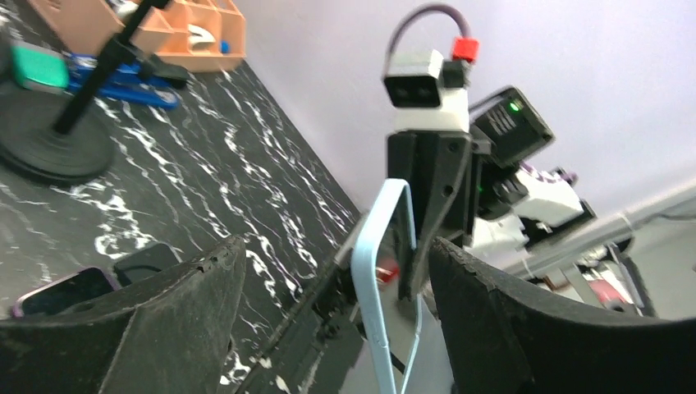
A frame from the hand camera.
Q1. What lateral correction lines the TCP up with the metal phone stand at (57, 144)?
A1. 28.5 centimeters left

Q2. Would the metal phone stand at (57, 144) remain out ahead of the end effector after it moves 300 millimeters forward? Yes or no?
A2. No

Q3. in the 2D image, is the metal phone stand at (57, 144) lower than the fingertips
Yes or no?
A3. No

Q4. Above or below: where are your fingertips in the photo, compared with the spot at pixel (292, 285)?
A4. Above

